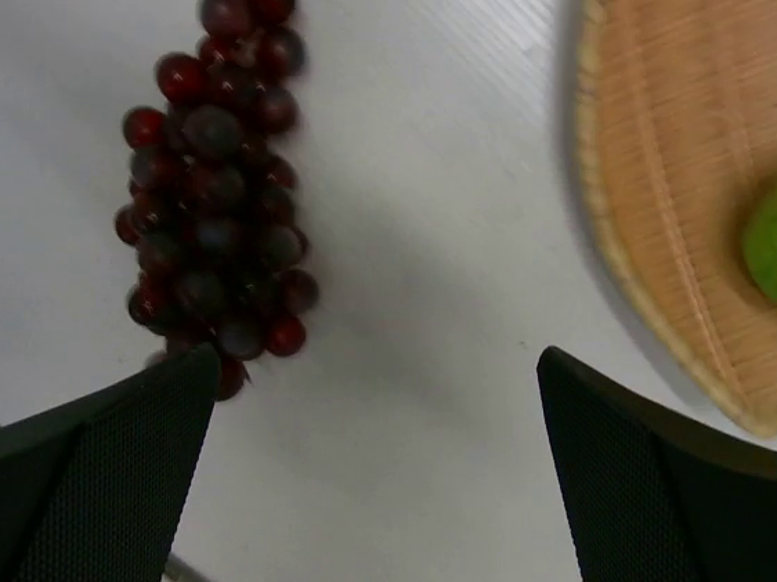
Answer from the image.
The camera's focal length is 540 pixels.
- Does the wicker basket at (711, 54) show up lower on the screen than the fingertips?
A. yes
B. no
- B
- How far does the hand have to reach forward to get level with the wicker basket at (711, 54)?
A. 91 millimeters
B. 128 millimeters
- B
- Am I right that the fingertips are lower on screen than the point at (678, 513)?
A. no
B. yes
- A
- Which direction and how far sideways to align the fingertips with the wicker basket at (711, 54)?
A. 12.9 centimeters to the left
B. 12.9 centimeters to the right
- B
